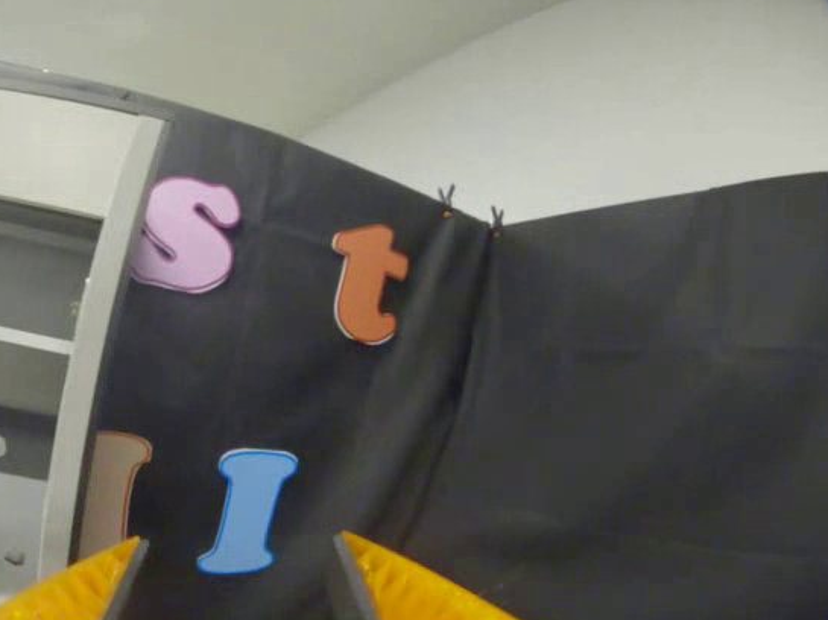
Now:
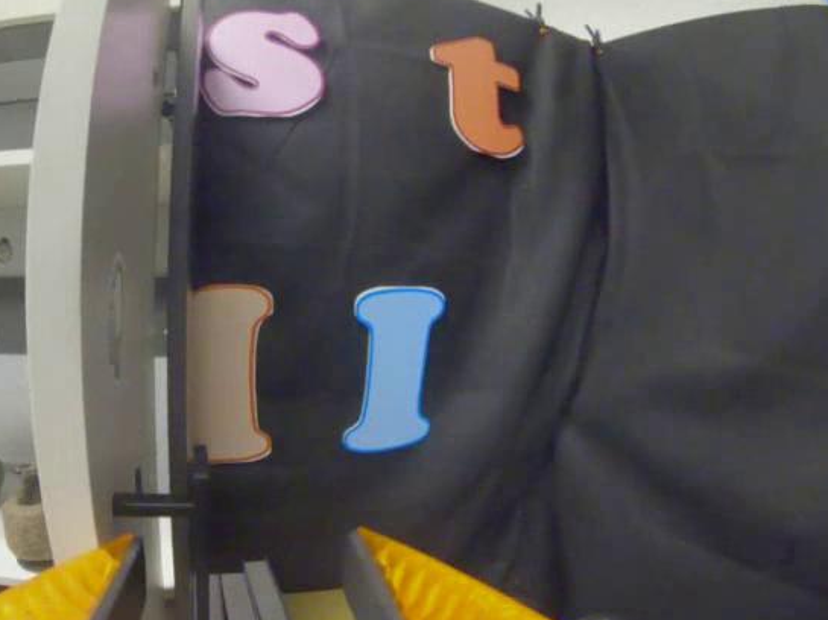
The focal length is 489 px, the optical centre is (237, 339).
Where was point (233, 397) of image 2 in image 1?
[108, 521]
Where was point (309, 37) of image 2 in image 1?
[230, 214]
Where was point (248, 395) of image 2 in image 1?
[121, 521]
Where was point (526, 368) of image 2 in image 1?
[363, 520]
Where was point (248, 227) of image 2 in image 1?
[143, 386]
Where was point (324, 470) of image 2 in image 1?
[179, 584]
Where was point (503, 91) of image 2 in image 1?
[389, 281]
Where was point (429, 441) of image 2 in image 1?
[270, 570]
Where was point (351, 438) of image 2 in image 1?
[204, 561]
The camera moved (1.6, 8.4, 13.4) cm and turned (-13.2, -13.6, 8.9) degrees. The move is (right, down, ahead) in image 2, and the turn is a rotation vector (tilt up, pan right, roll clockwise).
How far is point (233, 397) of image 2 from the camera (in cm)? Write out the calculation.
Same point in image 1: (108, 521)
Lens distortion: too large to triangulate
Estimated depth ≈ 71.4 cm
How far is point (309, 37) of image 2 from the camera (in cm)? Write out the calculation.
Same point in image 1: (230, 214)
Lens distortion: too large to triangulate
Estimated depth ≈ 63.2 cm
